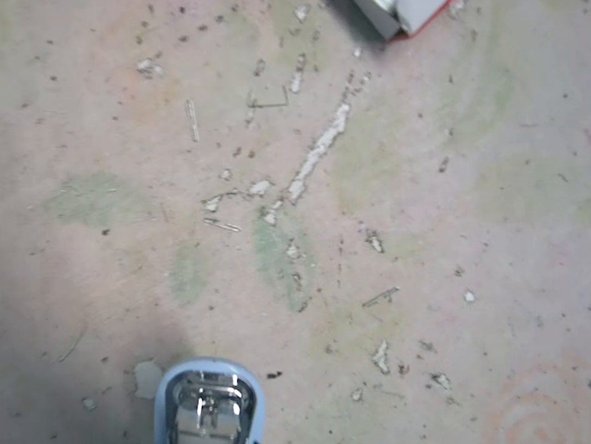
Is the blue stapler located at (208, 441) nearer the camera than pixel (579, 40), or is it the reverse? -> the blue stapler located at (208, 441)
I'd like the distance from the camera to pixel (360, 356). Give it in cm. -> 15.3 cm
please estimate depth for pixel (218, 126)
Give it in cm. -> 13.7 cm
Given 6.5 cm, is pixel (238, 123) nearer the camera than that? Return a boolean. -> false
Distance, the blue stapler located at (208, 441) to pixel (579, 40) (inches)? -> 6.0 in
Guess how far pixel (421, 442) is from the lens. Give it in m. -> 0.160 m
